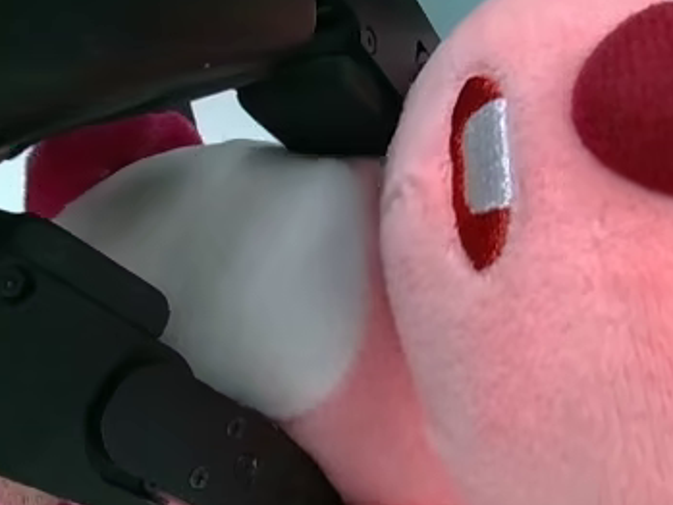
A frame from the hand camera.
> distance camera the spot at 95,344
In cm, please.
8.7 centimeters.
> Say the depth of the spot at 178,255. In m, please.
0.106 meters.
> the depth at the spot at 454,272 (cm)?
8.0 centimeters.
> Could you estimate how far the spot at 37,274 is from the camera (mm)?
82 millimeters.
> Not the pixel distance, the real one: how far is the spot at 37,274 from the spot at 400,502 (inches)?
2.3 inches.
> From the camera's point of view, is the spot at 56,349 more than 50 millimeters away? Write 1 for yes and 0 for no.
1
